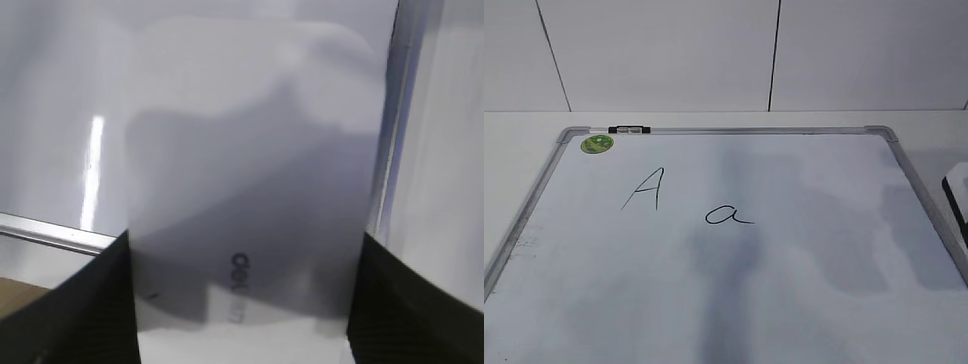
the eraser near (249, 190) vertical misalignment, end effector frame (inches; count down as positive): -1.2
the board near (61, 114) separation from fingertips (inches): 9.8
